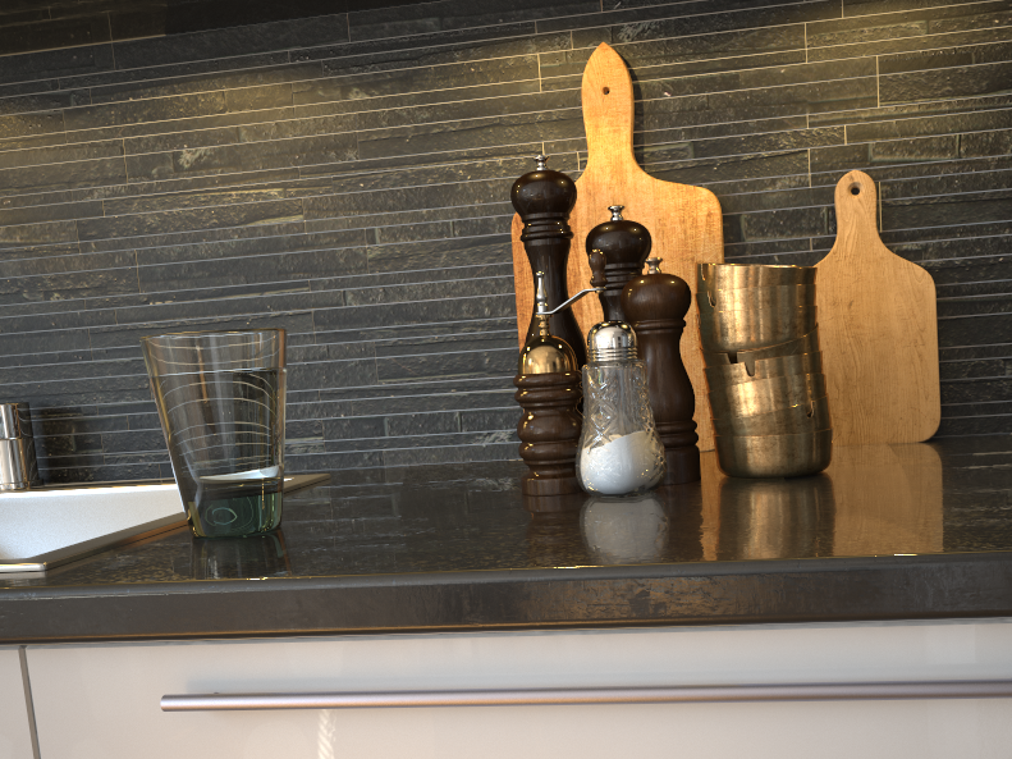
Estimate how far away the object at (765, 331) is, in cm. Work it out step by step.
Edge pixels: (700, 330), (817, 324)
True size ≈ 9.7 cm
Size in the image = √((817 − 700)² + (330 − 324)²) = 117 px
Focal length ≈ 1130 px
Distance from the camera = focal length × true size / size in the image = 1130 × 9.7 / 117 = 93.7 cm
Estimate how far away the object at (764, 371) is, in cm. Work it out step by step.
Edge pixels: (706, 376), (821, 356)
True size ≈ 9.8 cm
Size in the image = √((821 − 706)² + (376 − 356)²) = 117 px
Distance from the camera = focal length × true size / size in the image = 1130 × 9.8 / 117 = 94.6 cm
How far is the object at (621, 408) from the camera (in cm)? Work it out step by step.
Edge pixels: (603, 322), (624, 494)
True size ≈ 13.5 cm
Size in the image = √((624 − 603)² + (494 − 322)²) = 173 px
Distance from the camera = focal length × true size / size in the image = 1130 × 13.5 / 173 = 88.2 cm
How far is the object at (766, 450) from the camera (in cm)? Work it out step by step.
Edge pixels: (717, 458), (831, 451)
True size ≈ 9.6 cm
Size in the image = √((831 − 717)² + (458 − 451)²) = 114 px
Distance from the camera = focal length × true size / size in the image = 1130 × 9.6 / 114 = 95.2 cm
